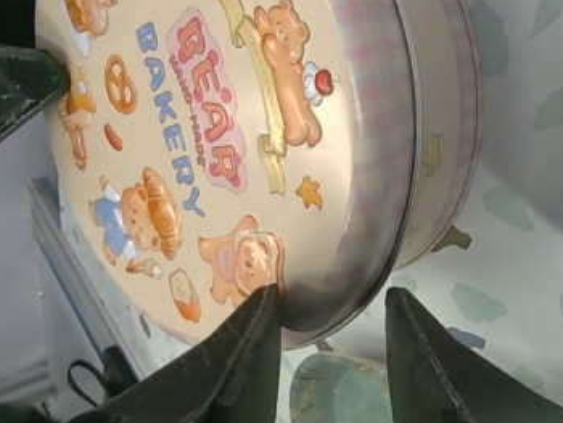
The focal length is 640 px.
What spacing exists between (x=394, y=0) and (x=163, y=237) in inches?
3.64

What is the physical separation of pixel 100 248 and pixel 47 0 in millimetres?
76

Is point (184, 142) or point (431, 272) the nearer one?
point (184, 142)

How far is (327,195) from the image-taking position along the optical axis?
13.0cm

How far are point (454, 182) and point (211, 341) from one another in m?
0.085

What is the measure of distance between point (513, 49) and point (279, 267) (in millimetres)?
82

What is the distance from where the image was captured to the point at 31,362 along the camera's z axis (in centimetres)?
80.7

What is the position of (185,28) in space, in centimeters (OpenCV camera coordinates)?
(-2.2, -4.2, 14.9)

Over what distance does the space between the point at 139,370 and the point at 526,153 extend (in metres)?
0.420

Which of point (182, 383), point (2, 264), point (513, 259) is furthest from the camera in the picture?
point (2, 264)

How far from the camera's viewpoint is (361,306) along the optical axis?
0.142 m

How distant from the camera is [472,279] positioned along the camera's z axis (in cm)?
19.0

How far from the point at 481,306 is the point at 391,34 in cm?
10.2

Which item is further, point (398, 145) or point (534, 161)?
point (534, 161)

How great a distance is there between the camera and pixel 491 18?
6.36 inches

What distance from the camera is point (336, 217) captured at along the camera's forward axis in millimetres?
130

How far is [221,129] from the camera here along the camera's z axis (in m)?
0.149

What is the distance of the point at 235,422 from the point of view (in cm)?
8.3

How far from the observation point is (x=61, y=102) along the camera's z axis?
20.2 cm

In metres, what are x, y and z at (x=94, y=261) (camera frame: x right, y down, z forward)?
(-0.154, 0.042, 0.539)

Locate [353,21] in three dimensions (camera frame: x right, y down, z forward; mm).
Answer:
(13, -35, 118)

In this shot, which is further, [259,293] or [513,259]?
[513,259]

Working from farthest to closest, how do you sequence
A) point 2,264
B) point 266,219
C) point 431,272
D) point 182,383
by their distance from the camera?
point 2,264, point 431,272, point 266,219, point 182,383
